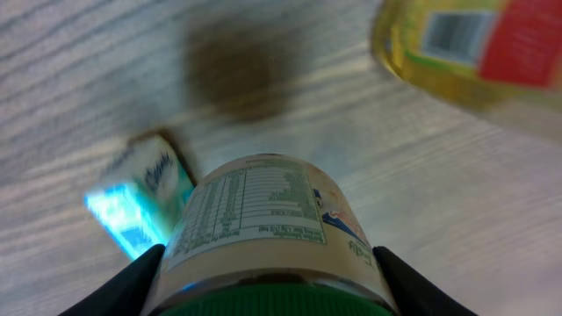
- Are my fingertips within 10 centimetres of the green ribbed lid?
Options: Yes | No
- Yes
